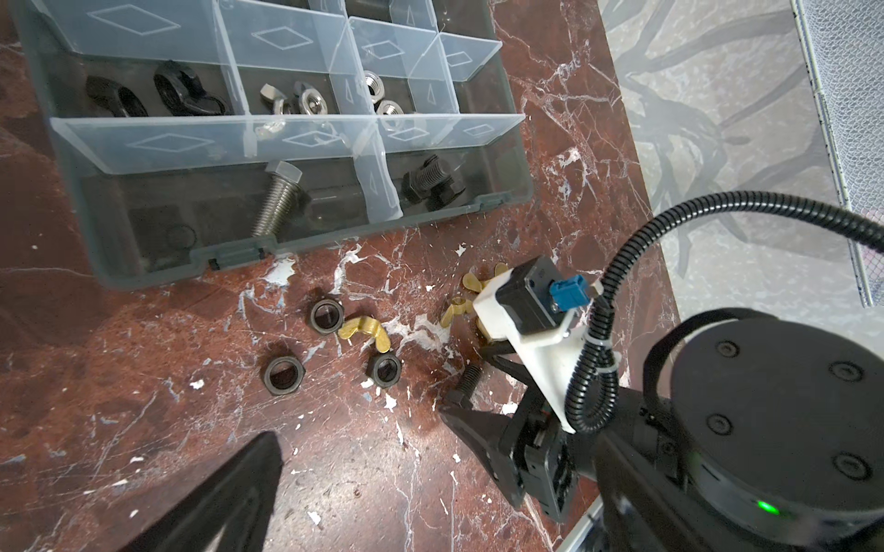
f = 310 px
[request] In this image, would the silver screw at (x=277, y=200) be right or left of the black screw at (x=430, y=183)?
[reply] Left
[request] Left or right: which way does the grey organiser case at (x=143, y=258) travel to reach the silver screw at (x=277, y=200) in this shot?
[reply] Right
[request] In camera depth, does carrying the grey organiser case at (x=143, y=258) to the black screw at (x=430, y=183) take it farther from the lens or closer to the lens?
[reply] Farther
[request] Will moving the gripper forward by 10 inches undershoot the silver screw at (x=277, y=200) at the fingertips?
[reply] No
